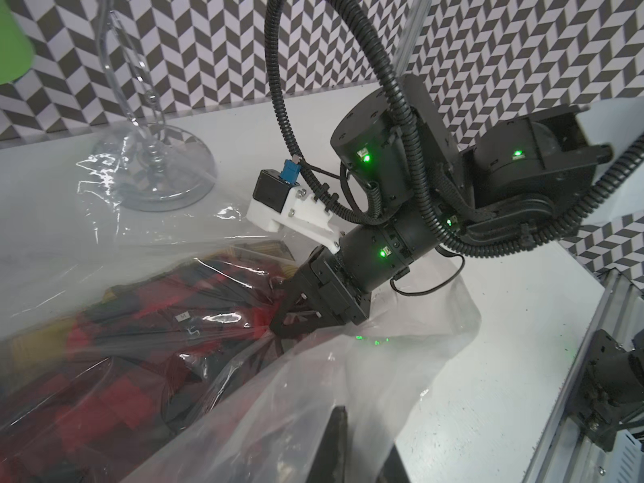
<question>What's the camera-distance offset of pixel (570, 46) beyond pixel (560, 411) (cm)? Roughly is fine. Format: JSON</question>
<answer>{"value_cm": 15}</answer>
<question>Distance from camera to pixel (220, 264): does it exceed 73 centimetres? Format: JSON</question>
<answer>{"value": false}</answer>
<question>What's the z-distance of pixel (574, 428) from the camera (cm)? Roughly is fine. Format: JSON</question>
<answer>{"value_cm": 35}</answer>
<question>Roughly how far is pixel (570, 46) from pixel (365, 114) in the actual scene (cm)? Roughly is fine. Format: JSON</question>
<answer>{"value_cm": 61}</answer>
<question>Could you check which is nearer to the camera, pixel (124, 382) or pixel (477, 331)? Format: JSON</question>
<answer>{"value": "pixel (124, 382)"}</answer>
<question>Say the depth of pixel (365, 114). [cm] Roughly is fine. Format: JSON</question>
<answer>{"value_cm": 19}</answer>
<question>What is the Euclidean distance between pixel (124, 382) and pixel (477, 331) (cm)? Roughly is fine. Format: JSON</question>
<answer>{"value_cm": 44}</answer>
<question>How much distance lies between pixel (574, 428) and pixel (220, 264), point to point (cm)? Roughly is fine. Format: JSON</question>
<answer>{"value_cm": 52}</answer>
